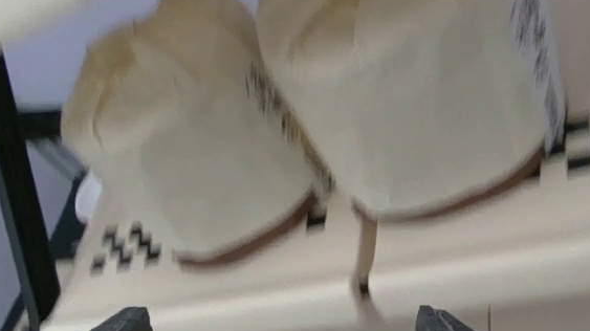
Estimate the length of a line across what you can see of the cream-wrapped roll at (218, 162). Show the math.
Real size: about 13.1 cm
Endpoints: (120, 27), (272, 236)
Size in pixels = sqrt((272 - 120)^2 + (236 - 27)^2) = 258 px
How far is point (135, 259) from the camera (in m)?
0.44
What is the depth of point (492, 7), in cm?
25.2
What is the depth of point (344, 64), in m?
0.26
